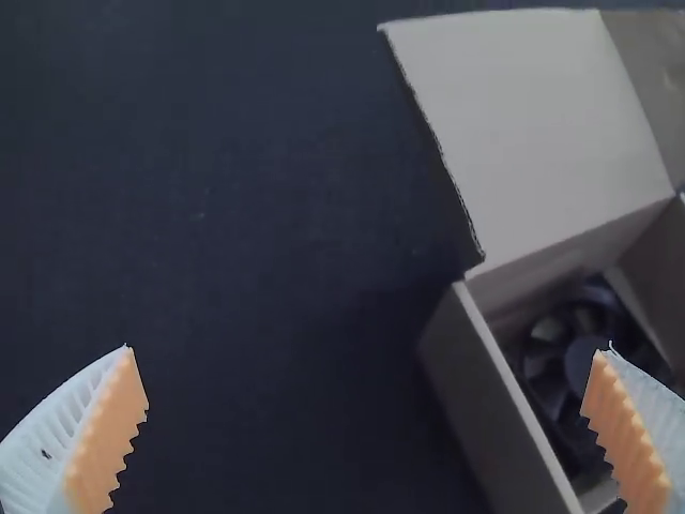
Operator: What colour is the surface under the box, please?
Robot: Very dark blue or black
Operator: hey which is further back, the lid at (535, 119) or the surface at (137, 40)
Robot: the surface at (137, 40)
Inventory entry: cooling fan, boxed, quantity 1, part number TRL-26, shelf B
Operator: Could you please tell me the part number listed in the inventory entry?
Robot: TRL-26
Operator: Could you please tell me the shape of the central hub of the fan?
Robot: Round
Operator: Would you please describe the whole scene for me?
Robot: An open cardboard box sits on a dark surface at the right of the view, with its flap folded back and a dark fan inside. Two gripper fingers with ridged orange pads reach in from the lower left and lower right. The rest of the surface looks mostly empty.
